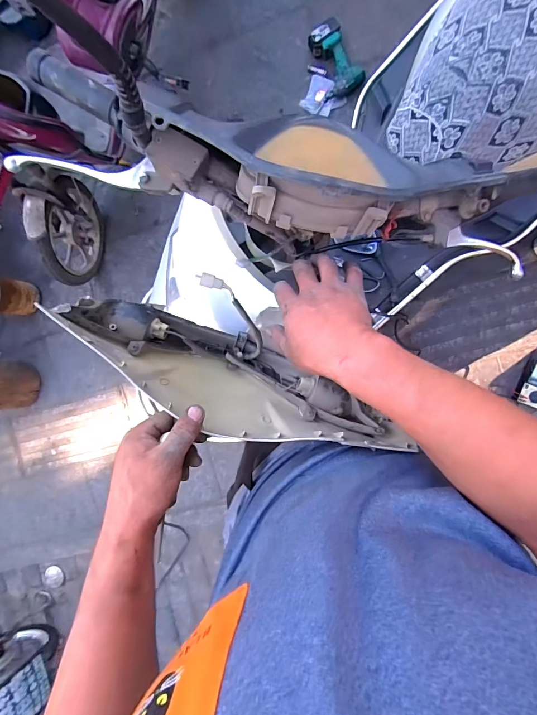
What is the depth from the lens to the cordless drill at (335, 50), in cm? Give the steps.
Opposite edges: (322, 23), (350, 95)
Real size across the line of sight ~ 29.6 cm
Size in pixels = sqrt((350 - 322)**2 + (95 - 23)**2) = 77 px
Focal length ~ 360 px
Depth = focal length * real size / size in pixels = 360 * 29.6 / 77 = 138.4 cm
